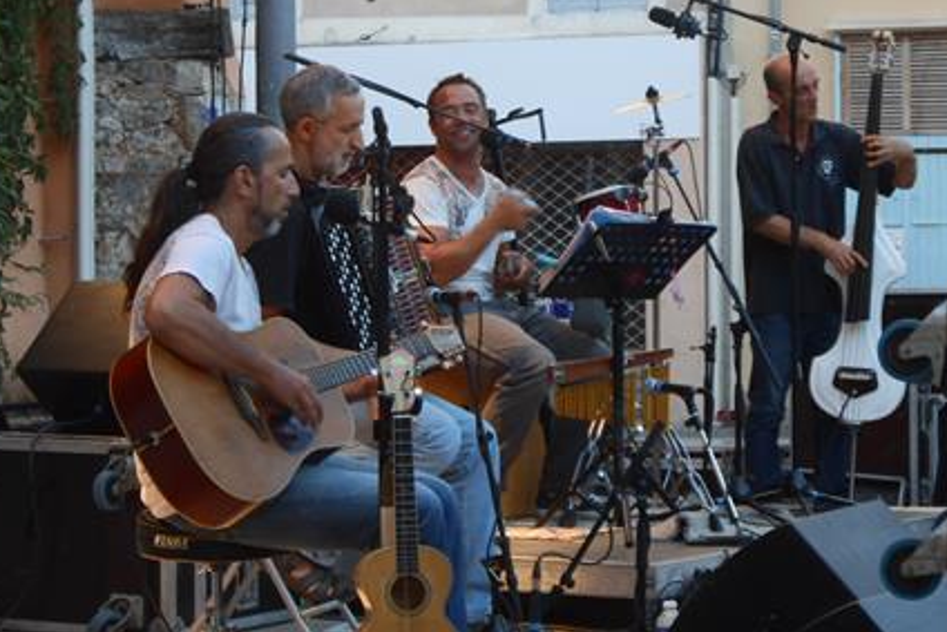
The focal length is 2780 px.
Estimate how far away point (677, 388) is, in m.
10.25
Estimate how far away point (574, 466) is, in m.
10.05
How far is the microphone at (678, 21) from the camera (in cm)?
1030.4
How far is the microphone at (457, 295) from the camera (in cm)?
765.4
